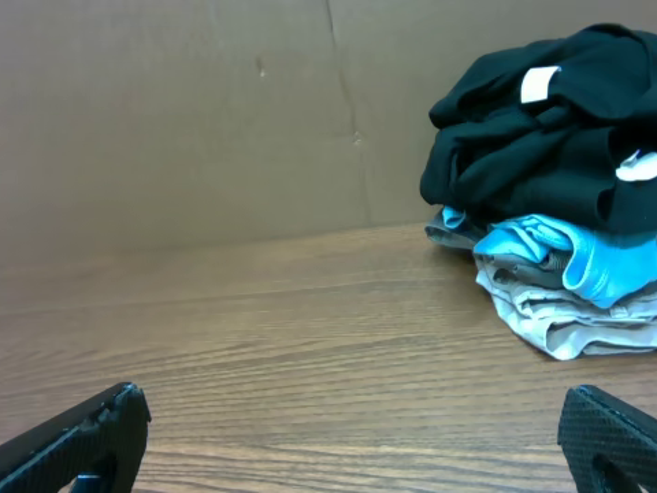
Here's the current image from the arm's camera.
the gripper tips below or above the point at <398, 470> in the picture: Above.
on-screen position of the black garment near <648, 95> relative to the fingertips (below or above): Above.
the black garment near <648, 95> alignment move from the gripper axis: 21.0 centimetres right / 3.7 centimetres up.
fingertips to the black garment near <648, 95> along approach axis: 26.2 centimetres.
